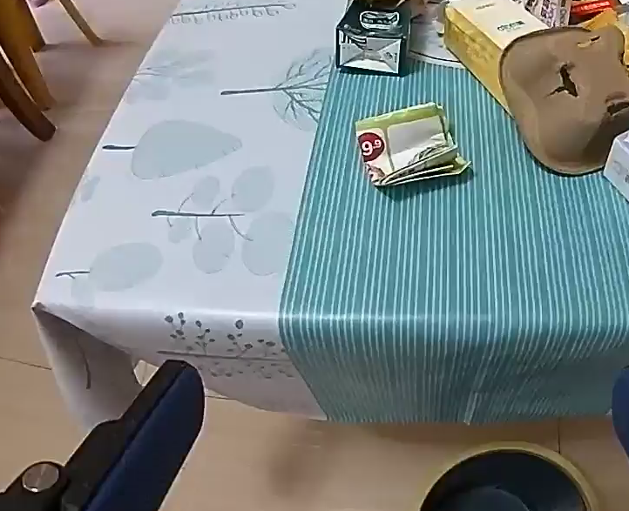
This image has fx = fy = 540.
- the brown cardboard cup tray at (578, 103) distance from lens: 0.275 metres
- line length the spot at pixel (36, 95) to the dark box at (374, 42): 1.555 metres
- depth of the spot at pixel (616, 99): 0.275 metres
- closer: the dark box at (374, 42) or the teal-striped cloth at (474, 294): the teal-striped cloth
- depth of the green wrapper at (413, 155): 0.320 metres
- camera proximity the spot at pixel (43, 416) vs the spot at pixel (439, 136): the spot at pixel (439, 136)
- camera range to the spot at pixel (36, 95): 1.532 metres
